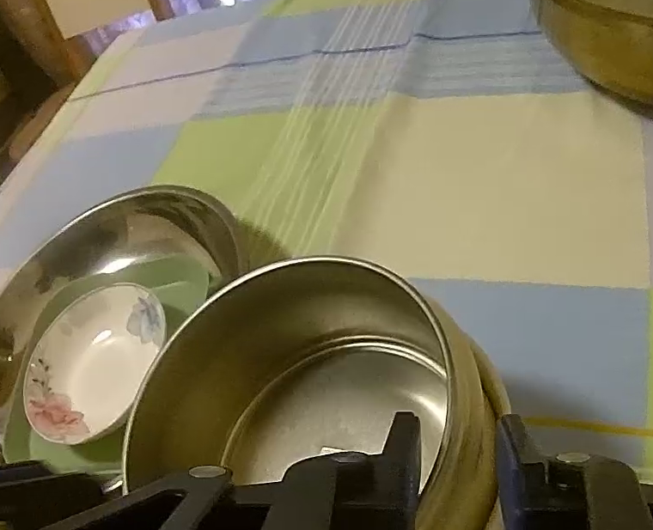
The point at column 180, row 33 has a depth from the camera of 65.2 cm.
The point at column 569, row 99 lies at roughly 36.7 cm from the camera.
The straight-line distance between the point at column 180, row 33 and the point at column 85, row 362 is 41.4 cm.
Measured in 3D, the distance from the point at column 582, row 25 to the point at column 569, row 99 is 6.3 cm.
The segment joining the point at column 540, row 412 and the point at column 17, row 148 has a length of 213.0 cm.
The camera sees the point at column 85, row 249 at a depth of 41.0 cm.
Of the point at column 540, row 412 and the point at column 582, row 25, the one sitting further away is the point at column 582, row 25.
